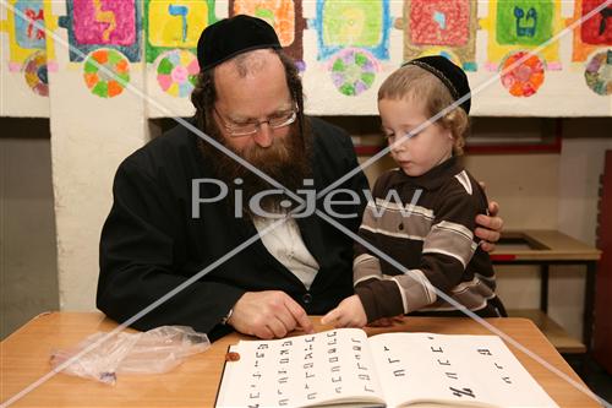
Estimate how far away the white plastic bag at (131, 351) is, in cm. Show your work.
Opposite edges: (52, 361), (209, 346)
True size ≈ 36.4 cm
Apparent size = √((209 - 52)² + (361 - 346)²) = 158 px
Focal length ≈ 570 px
Distance from the camera = focal length × true size / apparent size = 570 × 36.4 / 158 = 131.3 cm
